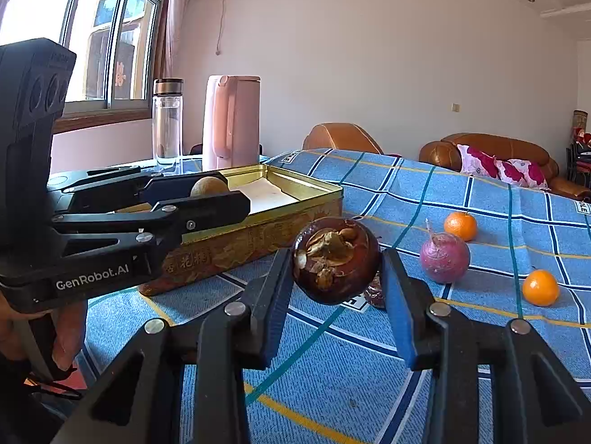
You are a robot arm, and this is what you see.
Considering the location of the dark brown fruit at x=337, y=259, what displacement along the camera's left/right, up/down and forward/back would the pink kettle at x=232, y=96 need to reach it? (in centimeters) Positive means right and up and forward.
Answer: [20.5, -20.5, -39.9]
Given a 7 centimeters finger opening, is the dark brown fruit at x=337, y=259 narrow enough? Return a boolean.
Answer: true
